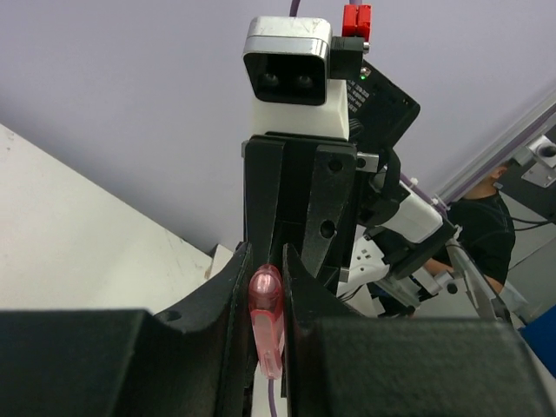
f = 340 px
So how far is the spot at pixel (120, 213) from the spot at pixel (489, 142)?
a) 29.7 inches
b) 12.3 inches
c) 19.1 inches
a
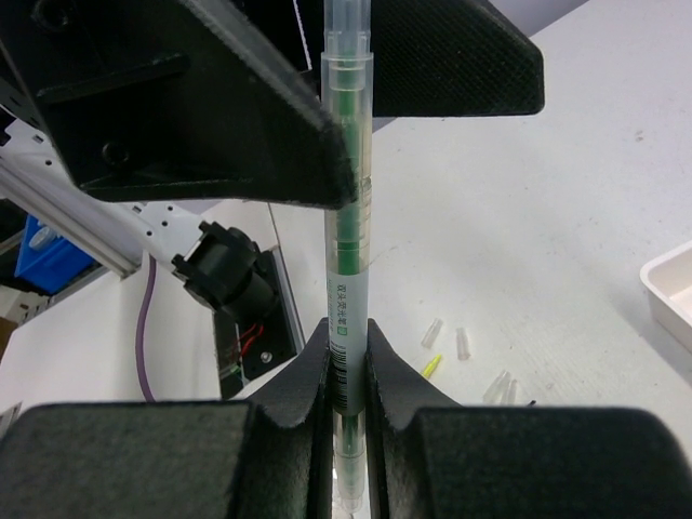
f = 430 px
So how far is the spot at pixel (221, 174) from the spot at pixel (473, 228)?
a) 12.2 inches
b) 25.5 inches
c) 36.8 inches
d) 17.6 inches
d
